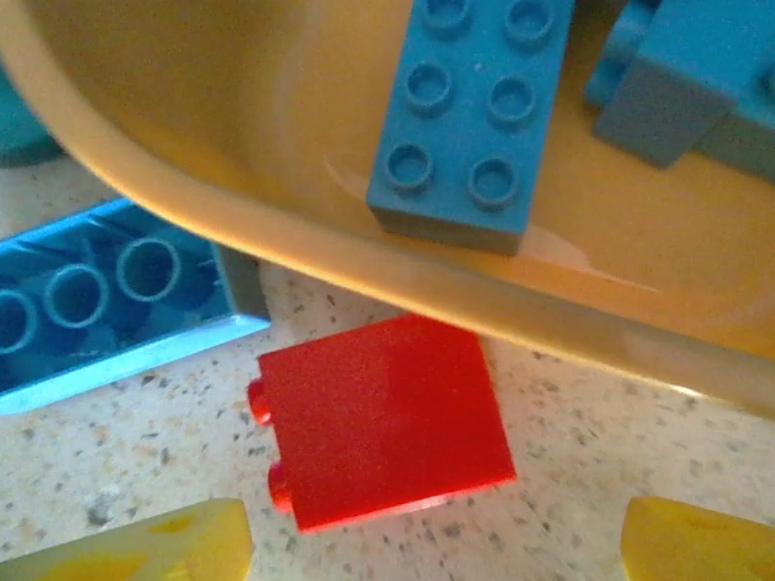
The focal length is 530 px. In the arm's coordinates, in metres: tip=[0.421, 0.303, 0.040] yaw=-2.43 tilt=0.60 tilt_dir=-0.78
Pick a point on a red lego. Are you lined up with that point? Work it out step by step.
Red lego: pixel (384, 418)
Where the gripper would land if lowered straight down: (440, 499)
Error right in the picture ≈ -0.009 m
Error up in the picture ≈ 0.019 m
Picture right, in the arm's axes = (cos(yaw), sin(yaw)) = (cos(-2.43), sin(-2.43)) = (-0.757, -0.653)
Picture up, in the arm's axes = (-sin(yaw), cos(yaw)) = (0.653, -0.757)
Move = error right · picture right + error up · picture up = -0.009 · (-0.757, -0.653) + 0.019 · (0.653, -0.757) = (0.019, -0.009) m
New position = tip + move = (0.421, 0.303) + (0.019, -0.009) = (0.440, 0.294) m
Distance to move = √(0.019² + (-0.009)²) = 0.021 m
Lined up (within 0.02 m)? 0.021 ≥ 0.02, so no
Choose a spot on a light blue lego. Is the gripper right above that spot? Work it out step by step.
Light blue lego: pixel (101, 317)
Where the gripper would land if lowered straight down: (440, 499)
Error right in the picture ≈ -0.066 m
Error up in the picture ≈ 0.038 m
Picture right, in the arm's axes = (cos(yaw), sin(yaw)) = (cos(-2.43), sin(-2.43)) = (-0.757, -0.653)
Picture up, in the arm's axes = (-sin(yaw), cos(yaw)) = (0.653, -0.757)
Move = error right · picture right + error up · picture up = -0.066 · (-0.757, -0.653) + 0.038 · (0.653, -0.757) = (0.075, 0.014) m
New position = tip + move = (0.421, 0.303) + (0.075, 0.014) = (0.496, 0.317) m
Distance to move = √(0.075² + 0.014²) = 0.076 m
Lined up (within 0.02 m)? 0.076 ≥ 0.02, so no
